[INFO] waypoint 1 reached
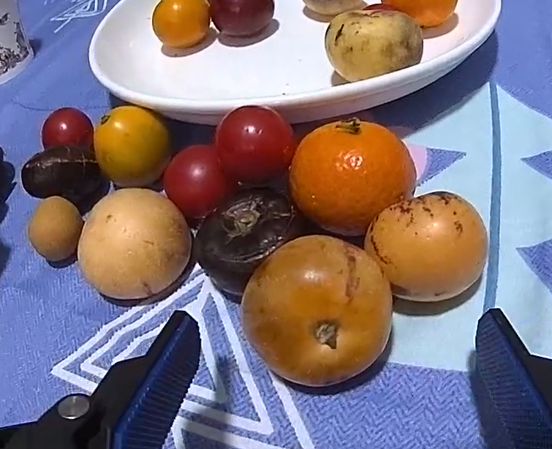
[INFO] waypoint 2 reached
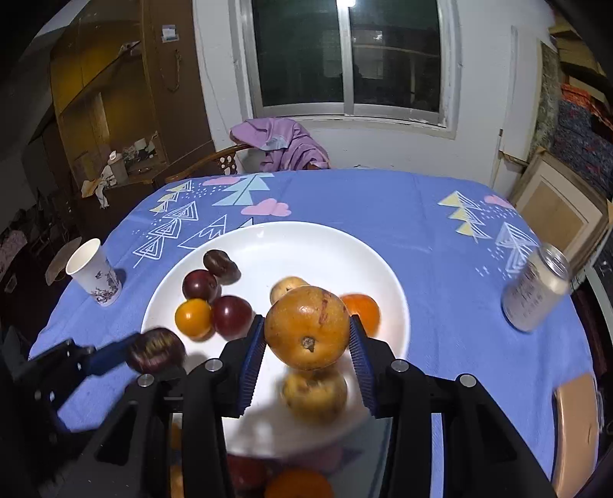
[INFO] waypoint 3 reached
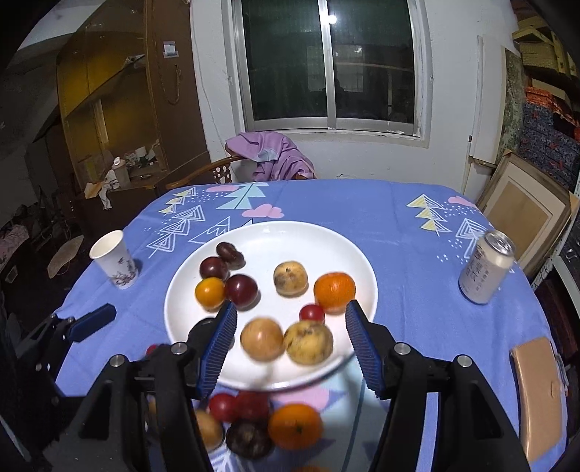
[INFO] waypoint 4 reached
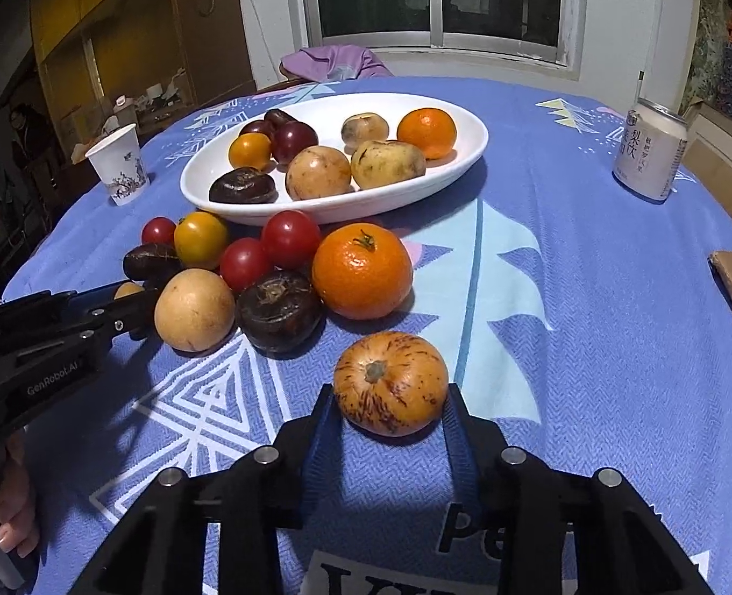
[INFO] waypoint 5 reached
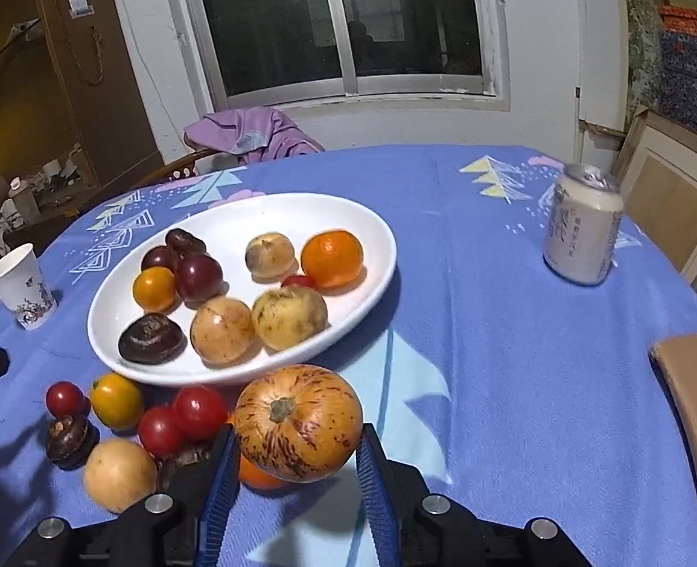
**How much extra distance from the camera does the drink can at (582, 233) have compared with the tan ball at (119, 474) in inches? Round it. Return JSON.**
{"result_in": 4}

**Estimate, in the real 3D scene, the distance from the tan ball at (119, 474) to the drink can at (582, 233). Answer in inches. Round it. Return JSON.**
{"result_in": 14}

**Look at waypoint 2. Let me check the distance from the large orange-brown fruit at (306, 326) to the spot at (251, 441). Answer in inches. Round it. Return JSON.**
{"result_in": 4}

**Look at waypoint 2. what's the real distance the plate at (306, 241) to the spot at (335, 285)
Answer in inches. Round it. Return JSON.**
{"result_in": 3}

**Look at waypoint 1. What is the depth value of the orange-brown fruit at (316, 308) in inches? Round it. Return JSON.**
{"result_in": 5}

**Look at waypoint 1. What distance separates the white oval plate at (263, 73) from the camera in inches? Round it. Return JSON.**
{"result_in": 9}

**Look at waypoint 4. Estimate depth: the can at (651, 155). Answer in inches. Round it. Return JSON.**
{"result_in": 7}

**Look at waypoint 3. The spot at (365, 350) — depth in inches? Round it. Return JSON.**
{"result_in": 3}

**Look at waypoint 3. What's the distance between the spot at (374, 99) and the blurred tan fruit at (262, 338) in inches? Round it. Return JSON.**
{"result_in": 55}

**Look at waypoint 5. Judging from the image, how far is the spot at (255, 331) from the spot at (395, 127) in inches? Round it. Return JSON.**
{"result_in": 49}

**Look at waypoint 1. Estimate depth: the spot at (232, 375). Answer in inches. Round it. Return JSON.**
{"result_in": 6}

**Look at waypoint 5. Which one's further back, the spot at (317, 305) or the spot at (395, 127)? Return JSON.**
{"result": "spot at (395, 127)"}

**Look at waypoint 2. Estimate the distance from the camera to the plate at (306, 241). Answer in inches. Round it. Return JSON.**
{"result_in": 11}

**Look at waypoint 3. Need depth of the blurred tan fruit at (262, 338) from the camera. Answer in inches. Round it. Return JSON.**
{"result_in": 7}

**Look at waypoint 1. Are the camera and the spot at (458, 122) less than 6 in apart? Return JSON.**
{"result": false}

